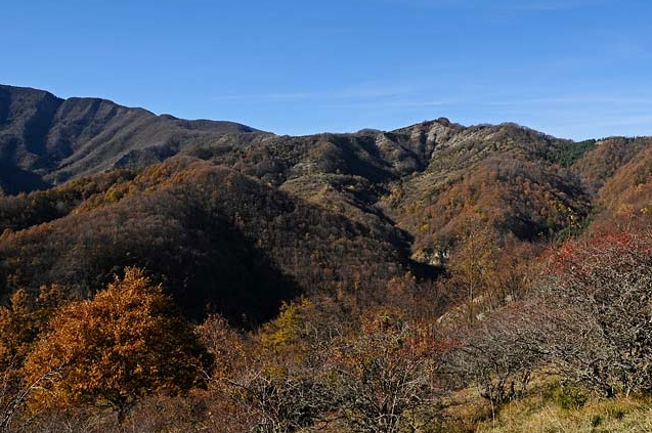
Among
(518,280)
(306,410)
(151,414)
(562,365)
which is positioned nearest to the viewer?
(562,365)

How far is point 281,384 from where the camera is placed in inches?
402

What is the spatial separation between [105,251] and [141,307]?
61.3 meters

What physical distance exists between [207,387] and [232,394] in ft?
44.3

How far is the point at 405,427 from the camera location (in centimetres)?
1048

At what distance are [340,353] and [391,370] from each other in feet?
14.3

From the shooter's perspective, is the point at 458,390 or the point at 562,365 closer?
the point at 562,365

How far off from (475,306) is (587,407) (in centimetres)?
4630

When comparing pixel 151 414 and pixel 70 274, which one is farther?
pixel 70 274

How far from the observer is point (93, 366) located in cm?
1935

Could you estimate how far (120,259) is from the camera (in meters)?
79.3

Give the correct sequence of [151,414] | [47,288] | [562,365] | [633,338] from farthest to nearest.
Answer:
[47,288] → [151,414] → [562,365] → [633,338]

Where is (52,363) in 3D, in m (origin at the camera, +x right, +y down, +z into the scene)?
(-10.29, 5.58, 19.52)

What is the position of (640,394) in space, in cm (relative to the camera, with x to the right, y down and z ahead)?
(501, 284, 759)

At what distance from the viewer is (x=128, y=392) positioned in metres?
19.9

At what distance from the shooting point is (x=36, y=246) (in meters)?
77.7

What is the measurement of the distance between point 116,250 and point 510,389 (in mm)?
76613

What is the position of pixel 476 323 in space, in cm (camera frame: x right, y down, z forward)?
(867, 618, 2792)

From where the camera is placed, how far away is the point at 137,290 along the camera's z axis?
985 inches

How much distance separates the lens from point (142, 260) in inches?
3229

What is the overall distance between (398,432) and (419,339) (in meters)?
15.6

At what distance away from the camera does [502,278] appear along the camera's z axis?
59947 millimetres

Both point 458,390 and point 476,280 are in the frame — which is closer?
point 458,390
